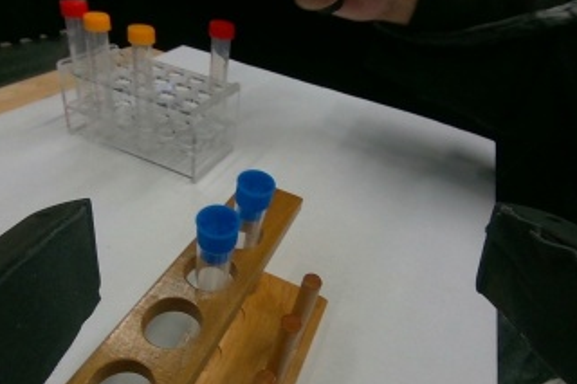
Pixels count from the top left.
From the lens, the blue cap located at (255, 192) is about 16 centimetres away.
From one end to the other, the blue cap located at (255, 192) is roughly 2 centimetres.
